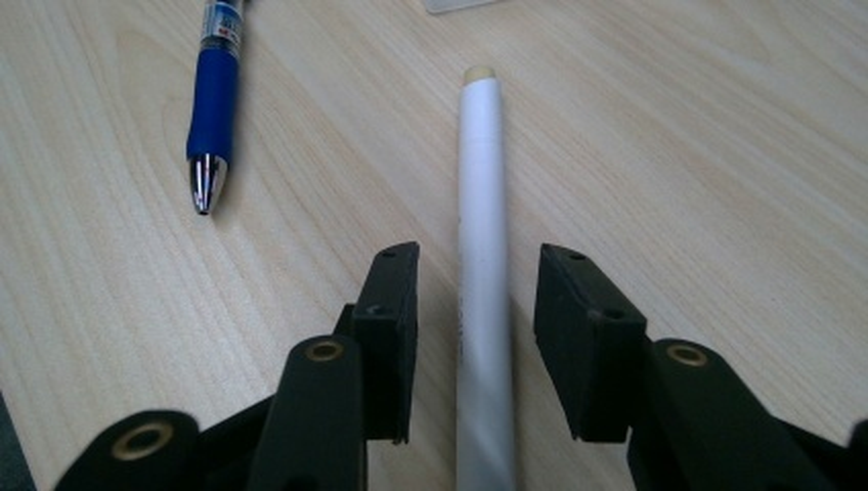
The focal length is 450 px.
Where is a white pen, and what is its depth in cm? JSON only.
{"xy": [486, 451], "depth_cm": 9.5}
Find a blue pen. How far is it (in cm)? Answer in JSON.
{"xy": [209, 140], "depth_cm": 12.5}
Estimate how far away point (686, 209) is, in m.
0.127
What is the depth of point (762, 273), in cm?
12.0
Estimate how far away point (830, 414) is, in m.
0.106
